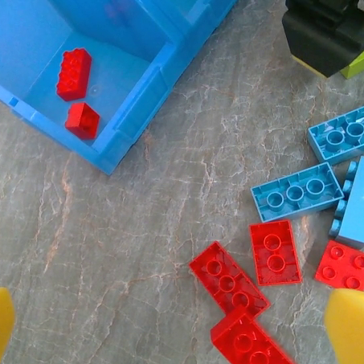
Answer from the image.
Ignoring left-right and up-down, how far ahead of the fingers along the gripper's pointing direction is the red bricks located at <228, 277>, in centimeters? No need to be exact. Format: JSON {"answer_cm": 13}
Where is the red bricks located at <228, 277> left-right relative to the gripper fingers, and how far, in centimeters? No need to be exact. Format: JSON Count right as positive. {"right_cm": 5}
